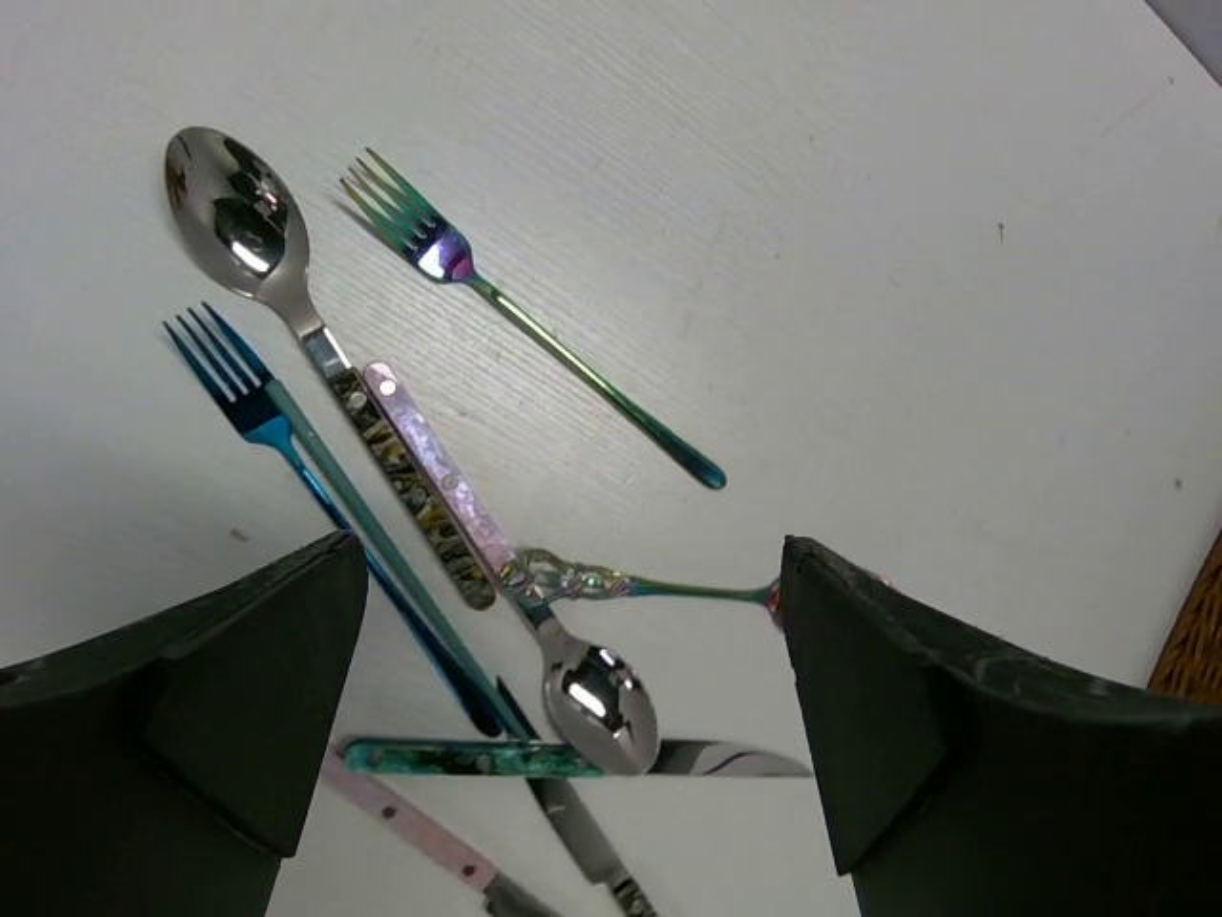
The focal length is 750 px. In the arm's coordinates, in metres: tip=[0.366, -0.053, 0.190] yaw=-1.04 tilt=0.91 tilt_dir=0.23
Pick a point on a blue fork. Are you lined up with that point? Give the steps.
Blue fork: pixel (249, 392)
Going straight down, the gripper lands at: (437, 494)
Offset right in the picture ≈ -0.072 m
Offset up in the picture ≈ 0.040 m
Picture right, in the arm's axes = (cos(yaw), sin(yaw)) = (cos(-1.04), sin(-1.04)) = (0.506, -0.862)
Picture up, in the arm's axes = (-sin(yaw), cos(yaw)) = (0.862, 0.506)
Move = offset right * picture right + offset up * picture up = -0.072 * (0.506, -0.862) + 0.040 * (0.862, 0.506) = (-0.002, 0.082) m
Goal = tip + move = (0.366, -0.053) + (-0.002, 0.082) = (0.364, 0.029) m
Distance to move = sqrt((-0.002)^2 + 0.082^2) = 0.082 m
Lined up (within 0.02 m)? 0.082 >= 0.02, so no
